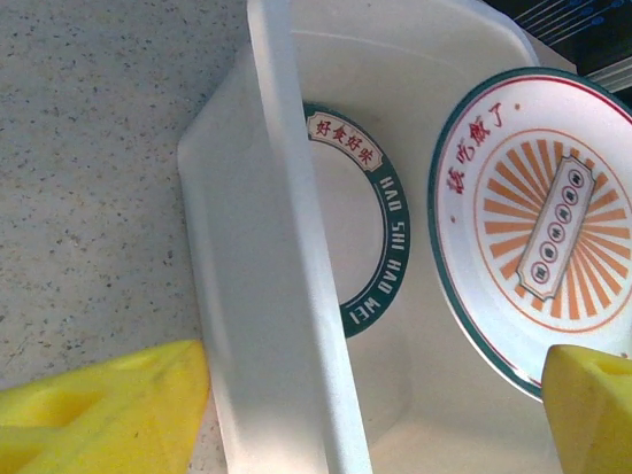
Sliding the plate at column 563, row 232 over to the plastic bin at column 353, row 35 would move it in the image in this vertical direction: up.
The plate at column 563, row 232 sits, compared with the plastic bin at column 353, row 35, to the right in the photo.
